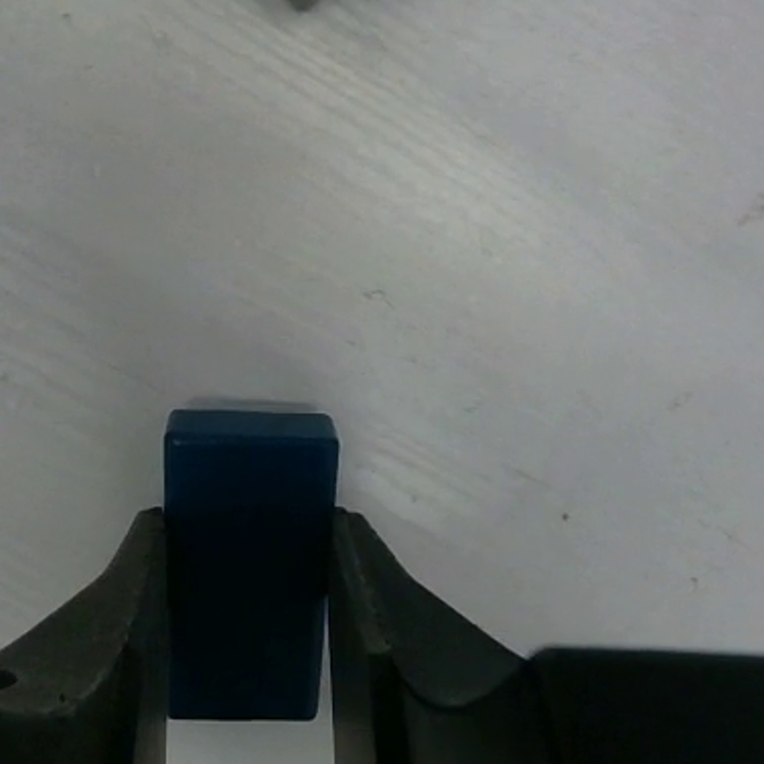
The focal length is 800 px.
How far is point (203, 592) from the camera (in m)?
0.145
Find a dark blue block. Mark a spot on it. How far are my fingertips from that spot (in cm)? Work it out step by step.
Where the fingertips would meet: at (260, 514), depth ≈ 14.9 cm
Dark blue block: at (248, 475), depth ≈ 13.7 cm
Ahead = object depth - fingertip depth = 13.7 - 14.9 = -1.2 cm
Right of the fingertips ≈ -0.2 cm
Down from the fingertips ≈ -0.8 cm
Total distance = √(ahead² + right² + down²) = √((-1.2)² + (-0.2)² + (-0.8)²) = 1.5 cm
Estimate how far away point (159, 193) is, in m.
0.139
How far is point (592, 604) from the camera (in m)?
0.167
